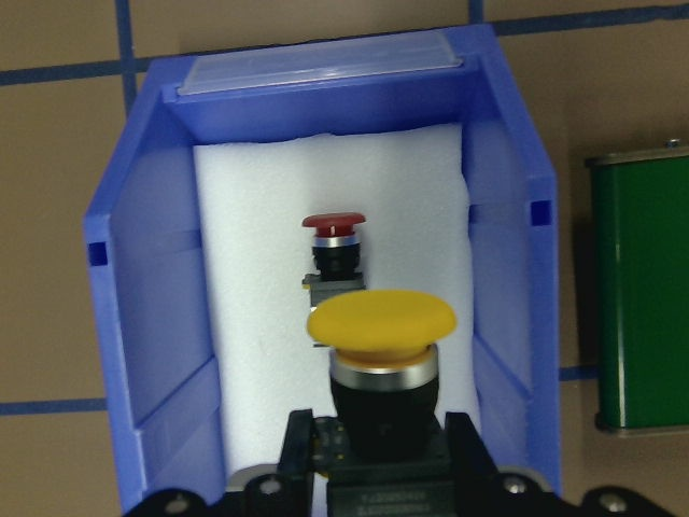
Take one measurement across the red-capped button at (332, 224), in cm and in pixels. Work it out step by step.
Physical size: about 3.1 cm
Edge pixels: (303, 224), (354, 224)
Apparent size = 354 - 303 = 51 px
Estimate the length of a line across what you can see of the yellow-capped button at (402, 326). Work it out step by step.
Physical size: about 4.3 cm
Edge pixels: (307, 326), (455, 326)
Apparent size = 455 - 307 = 148 px
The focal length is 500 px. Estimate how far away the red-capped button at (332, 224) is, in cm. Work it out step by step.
Depth = focal length * physical size / apparent size = 500 * 3.1 / 51 = 30.4 cm
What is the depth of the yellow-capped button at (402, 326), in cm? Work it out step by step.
Depth = focal length * physical size / apparent size = 500 * 4.3 / 148 = 14.5 cm
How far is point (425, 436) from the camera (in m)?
0.137
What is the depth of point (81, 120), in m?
0.351
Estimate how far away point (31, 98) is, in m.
0.351
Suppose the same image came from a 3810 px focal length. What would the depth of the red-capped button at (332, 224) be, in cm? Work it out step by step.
Depth = focal length * physical size / apparent size = 3810 * 3.1 / 51 = 231.6 cm
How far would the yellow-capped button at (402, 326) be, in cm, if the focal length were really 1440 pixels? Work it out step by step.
Depth = focal length * physical size / apparent size = 1440 * 4.3 / 148 = 41.8 cm
